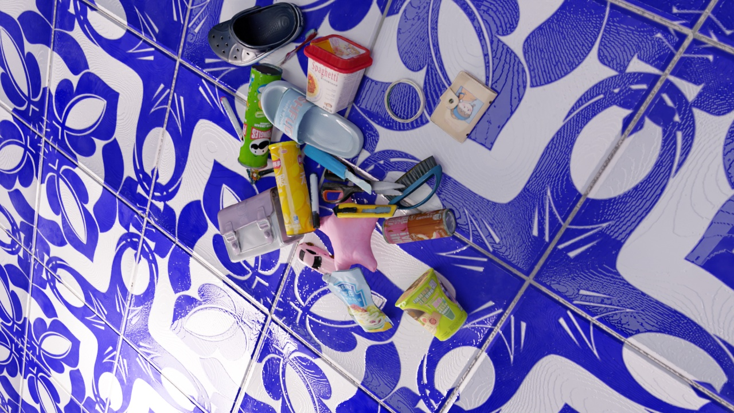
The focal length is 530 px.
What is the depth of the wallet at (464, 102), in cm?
99.9
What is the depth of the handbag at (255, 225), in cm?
129.3
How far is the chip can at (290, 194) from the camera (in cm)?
120.6
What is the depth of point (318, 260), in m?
1.244
